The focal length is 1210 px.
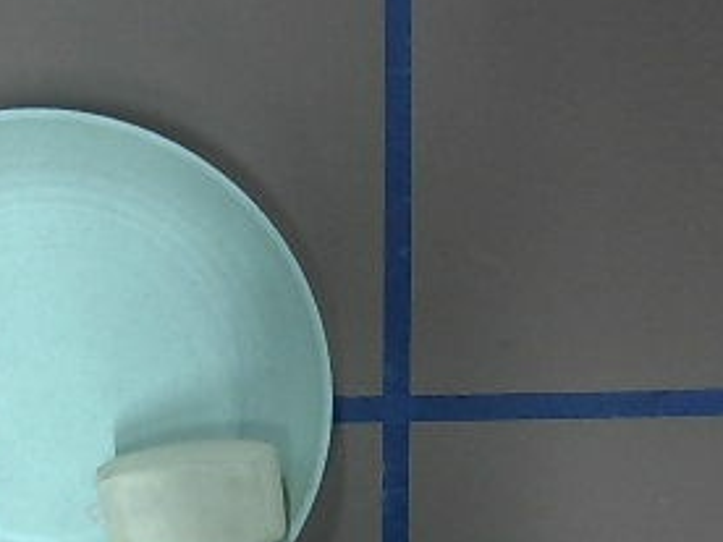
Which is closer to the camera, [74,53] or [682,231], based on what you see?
[74,53]

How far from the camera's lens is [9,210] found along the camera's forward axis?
426 millimetres

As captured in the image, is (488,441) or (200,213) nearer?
(200,213)

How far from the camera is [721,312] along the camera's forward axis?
18.38 inches

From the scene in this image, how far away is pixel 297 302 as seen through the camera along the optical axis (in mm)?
423

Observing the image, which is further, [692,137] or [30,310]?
[692,137]

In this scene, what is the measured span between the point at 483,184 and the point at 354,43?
69mm

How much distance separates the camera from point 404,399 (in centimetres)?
45.1

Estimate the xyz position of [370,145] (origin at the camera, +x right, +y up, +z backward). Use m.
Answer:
(0.003, 0.045, -0.447)

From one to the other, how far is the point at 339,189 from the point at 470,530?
136 mm

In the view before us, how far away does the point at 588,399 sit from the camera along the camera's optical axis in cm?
46.0

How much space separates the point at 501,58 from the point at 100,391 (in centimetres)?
18.8

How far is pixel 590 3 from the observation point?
458mm

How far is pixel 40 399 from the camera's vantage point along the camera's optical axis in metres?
0.429

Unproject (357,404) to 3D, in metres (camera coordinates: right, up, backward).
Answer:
(-0.001, -0.049, -0.448)

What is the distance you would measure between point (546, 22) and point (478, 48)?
0.026 metres

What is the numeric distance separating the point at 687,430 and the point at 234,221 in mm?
188

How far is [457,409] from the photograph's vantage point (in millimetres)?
454

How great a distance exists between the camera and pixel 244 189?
0.441 metres

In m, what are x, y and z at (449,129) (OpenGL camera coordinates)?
(0.031, 0.051, -0.451)

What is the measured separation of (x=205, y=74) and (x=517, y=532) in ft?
0.672
